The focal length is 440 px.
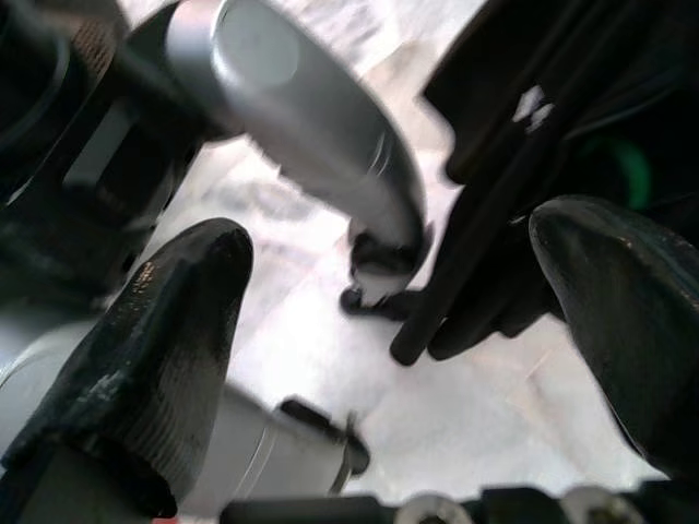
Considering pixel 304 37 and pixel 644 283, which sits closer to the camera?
pixel 644 283

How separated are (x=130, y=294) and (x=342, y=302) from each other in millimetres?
757

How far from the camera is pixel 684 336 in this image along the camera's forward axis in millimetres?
63

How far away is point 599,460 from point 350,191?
64.1cm

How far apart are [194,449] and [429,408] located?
0.73 meters

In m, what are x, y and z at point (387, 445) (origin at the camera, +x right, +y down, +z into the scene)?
(0.062, 0.318, 0.732)

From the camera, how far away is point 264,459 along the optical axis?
0.934ft

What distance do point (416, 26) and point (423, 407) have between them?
2.909 ft

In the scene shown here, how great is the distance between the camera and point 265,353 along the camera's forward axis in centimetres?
83.0

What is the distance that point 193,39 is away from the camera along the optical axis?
23.1 centimetres

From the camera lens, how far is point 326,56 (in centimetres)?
27.6

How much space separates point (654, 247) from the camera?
70 mm

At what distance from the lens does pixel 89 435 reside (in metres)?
0.06

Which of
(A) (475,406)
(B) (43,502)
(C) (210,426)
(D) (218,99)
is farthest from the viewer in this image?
(A) (475,406)

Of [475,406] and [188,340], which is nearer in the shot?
[188,340]

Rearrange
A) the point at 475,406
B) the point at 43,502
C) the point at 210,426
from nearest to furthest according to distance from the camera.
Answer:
1. the point at 43,502
2. the point at 210,426
3. the point at 475,406

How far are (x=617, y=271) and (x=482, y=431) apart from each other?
72.9 centimetres

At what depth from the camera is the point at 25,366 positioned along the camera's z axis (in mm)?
186

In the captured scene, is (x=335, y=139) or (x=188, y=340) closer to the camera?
(x=188, y=340)

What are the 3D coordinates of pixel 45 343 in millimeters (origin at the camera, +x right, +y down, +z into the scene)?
(-136, 38, 192)

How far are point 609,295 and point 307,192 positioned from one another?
286mm

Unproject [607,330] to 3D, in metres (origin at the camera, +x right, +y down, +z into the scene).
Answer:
(0.047, 0.013, 0.079)

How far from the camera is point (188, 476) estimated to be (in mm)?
71
